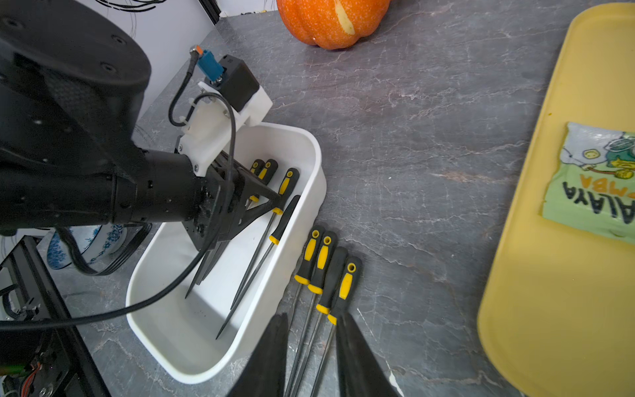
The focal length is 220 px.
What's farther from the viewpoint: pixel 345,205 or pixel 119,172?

pixel 345,205

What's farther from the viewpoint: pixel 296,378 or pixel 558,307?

pixel 296,378

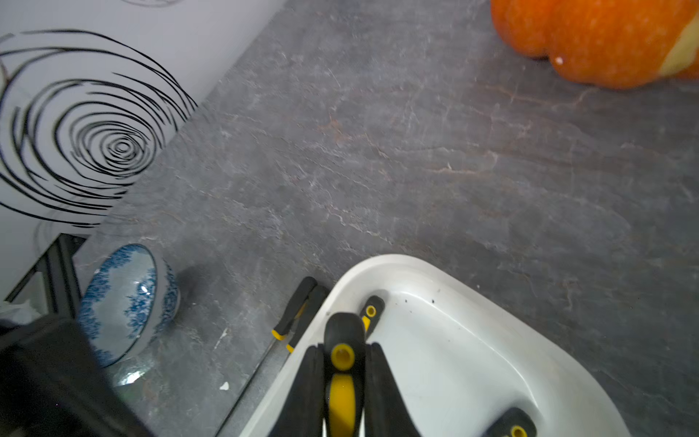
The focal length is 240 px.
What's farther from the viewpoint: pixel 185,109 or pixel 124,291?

pixel 185,109

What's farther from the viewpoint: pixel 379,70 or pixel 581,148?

pixel 379,70

